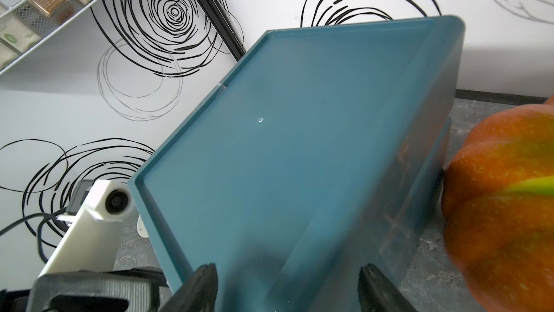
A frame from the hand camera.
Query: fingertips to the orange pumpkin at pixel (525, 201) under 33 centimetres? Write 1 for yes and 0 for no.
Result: 1
